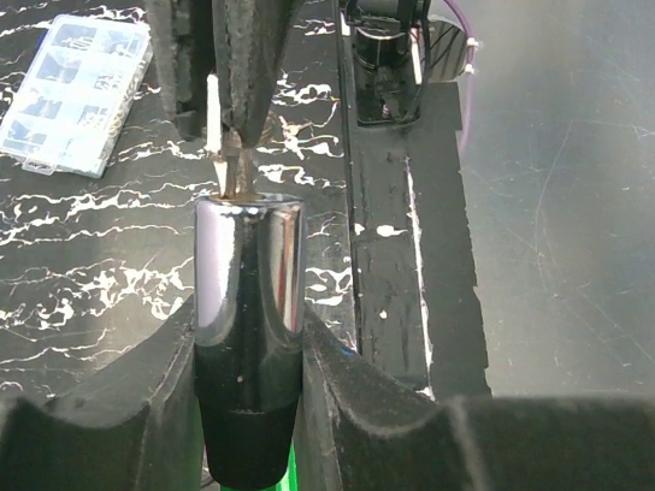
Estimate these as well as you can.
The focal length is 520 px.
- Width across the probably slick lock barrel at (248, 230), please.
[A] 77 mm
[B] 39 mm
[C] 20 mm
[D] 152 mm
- C
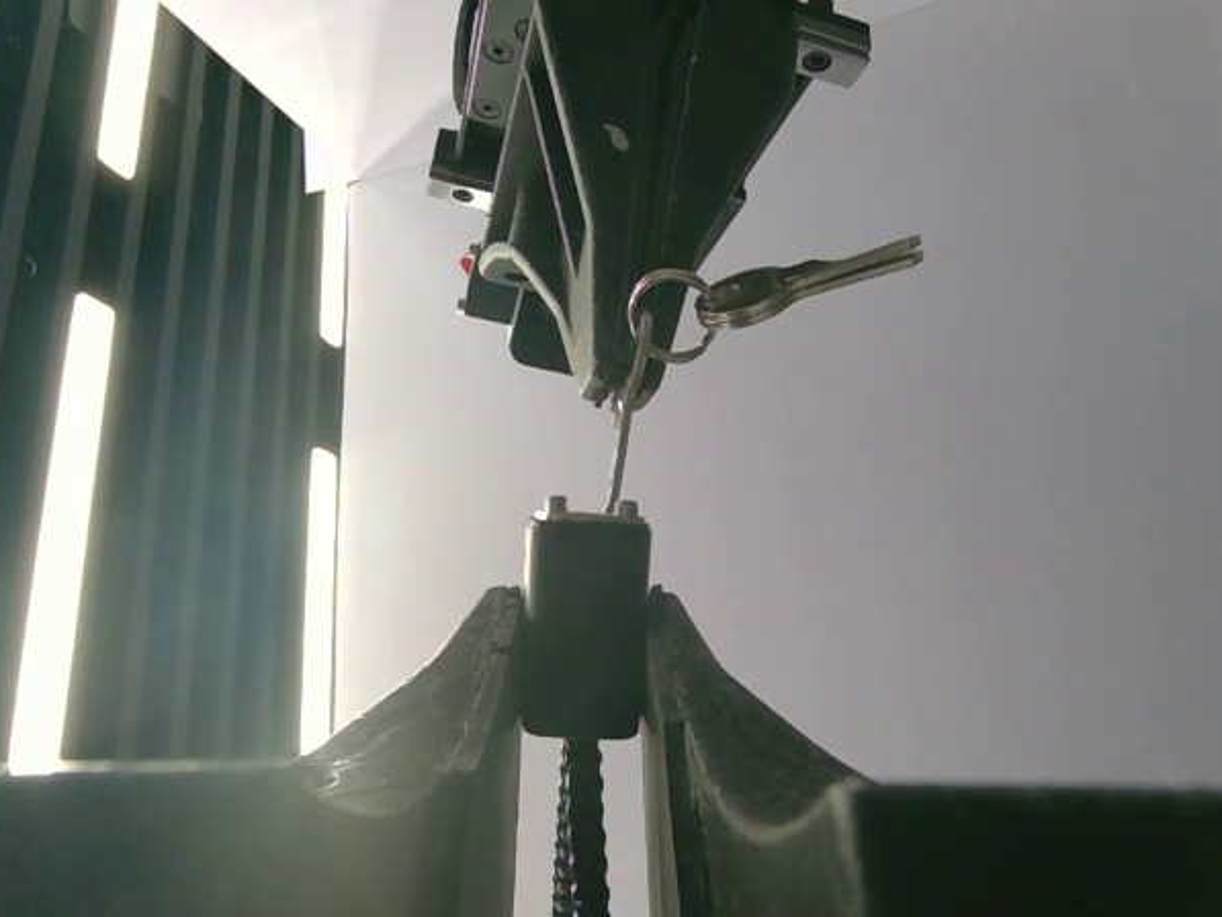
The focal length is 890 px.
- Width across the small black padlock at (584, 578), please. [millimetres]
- 17 mm
